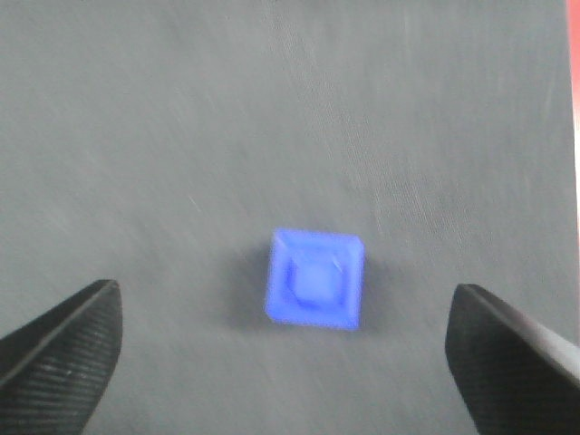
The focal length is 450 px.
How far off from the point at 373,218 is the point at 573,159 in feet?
0.47

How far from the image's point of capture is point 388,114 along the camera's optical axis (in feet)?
1.04

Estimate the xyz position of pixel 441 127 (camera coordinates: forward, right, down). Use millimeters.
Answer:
(314, 106, -53)

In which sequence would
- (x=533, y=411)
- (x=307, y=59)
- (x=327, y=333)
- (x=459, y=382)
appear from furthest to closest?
1. (x=307, y=59)
2. (x=327, y=333)
3. (x=459, y=382)
4. (x=533, y=411)

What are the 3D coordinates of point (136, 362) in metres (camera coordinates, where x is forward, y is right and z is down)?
(0.297, -0.101, 0.105)

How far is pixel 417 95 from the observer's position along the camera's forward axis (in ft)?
1.04

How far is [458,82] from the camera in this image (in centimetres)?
31.8

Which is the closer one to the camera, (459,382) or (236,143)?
(459,382)

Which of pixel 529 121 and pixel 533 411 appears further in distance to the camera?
pixel 529 121

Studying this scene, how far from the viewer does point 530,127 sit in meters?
0.31

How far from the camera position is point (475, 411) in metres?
0.10

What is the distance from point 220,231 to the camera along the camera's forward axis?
0.31m

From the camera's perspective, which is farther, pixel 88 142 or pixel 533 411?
pixel 88 142

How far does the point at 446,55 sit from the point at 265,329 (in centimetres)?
22.9

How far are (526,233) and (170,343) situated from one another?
0.815 ft

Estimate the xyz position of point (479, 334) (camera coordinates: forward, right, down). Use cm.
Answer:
(10.1, 4.2, 2.9)

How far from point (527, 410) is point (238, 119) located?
0.874ft

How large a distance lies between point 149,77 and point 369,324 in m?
0.23

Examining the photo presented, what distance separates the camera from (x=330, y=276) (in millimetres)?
219

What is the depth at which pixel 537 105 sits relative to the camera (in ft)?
1.03

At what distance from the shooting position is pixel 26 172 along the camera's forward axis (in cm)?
31.4

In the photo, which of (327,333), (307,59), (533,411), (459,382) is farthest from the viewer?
(307,59)

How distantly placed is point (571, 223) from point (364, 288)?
14.5 cm
